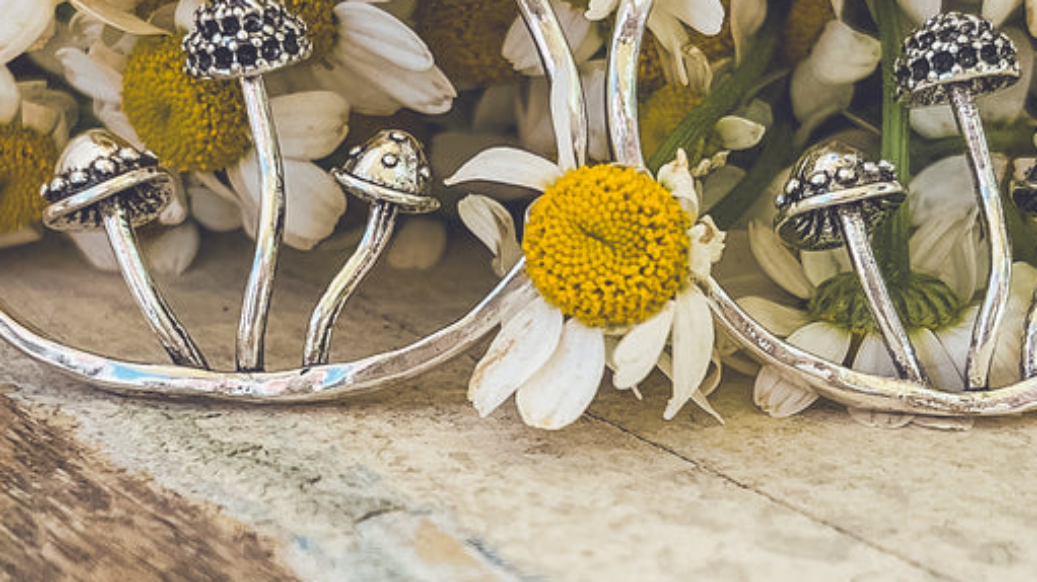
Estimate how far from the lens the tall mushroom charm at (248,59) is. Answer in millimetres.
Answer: about 121 mm
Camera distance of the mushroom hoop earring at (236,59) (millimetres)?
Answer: about 121 mm
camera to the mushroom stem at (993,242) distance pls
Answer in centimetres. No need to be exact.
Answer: about 12 cm
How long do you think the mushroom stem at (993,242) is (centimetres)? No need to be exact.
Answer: about 2 cm
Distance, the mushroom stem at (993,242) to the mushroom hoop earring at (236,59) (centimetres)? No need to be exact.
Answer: about 5 cm
